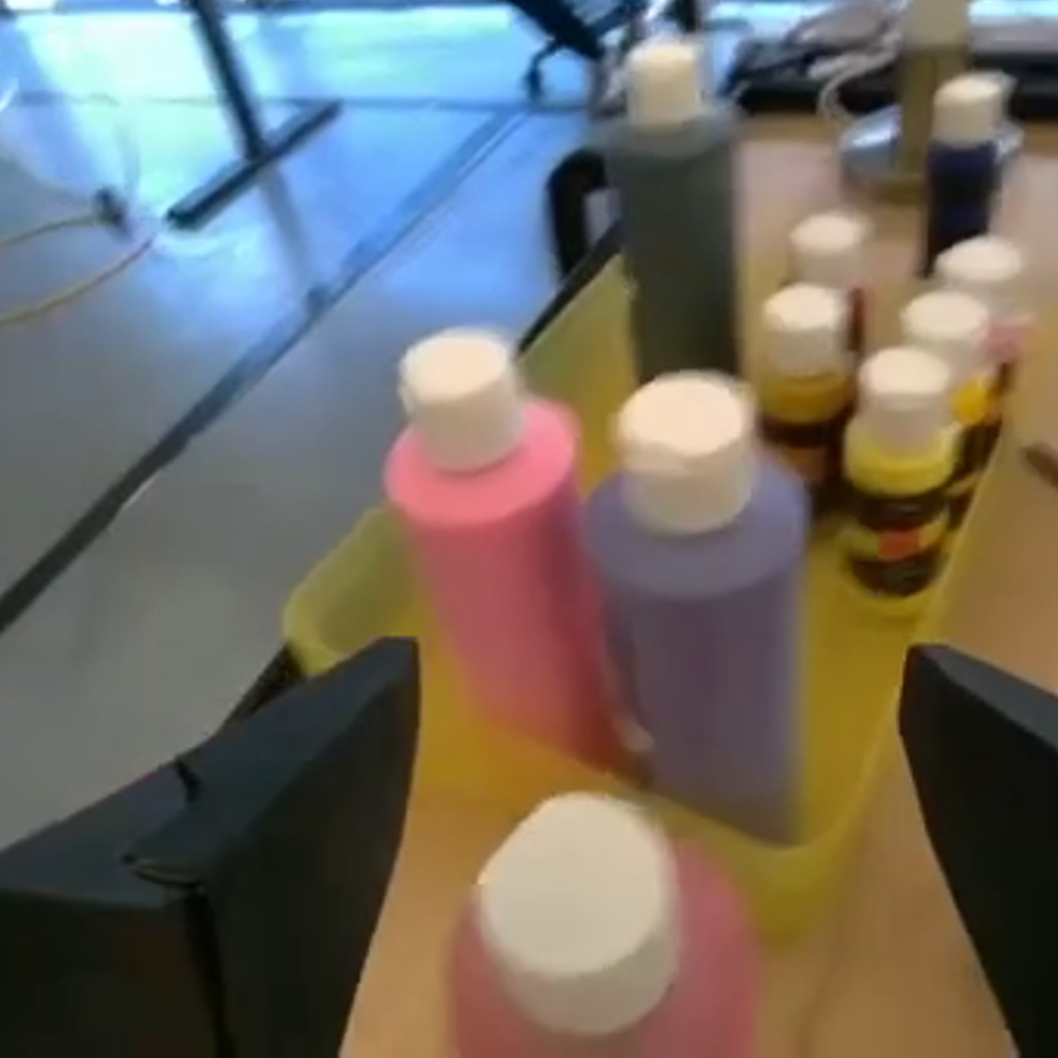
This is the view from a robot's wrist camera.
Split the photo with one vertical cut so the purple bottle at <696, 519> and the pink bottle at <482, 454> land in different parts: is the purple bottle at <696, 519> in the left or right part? right
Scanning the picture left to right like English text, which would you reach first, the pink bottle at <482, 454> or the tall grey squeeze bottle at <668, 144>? the pink bottle
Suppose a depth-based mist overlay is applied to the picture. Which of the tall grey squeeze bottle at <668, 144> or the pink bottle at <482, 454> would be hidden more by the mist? the tall grey squeeze bottle
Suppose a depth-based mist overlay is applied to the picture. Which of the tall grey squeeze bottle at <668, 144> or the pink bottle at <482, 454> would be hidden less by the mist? the pink bottle
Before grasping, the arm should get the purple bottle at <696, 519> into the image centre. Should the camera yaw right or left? right
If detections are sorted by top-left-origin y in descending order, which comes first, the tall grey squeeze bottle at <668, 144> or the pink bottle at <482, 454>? the pink bottle
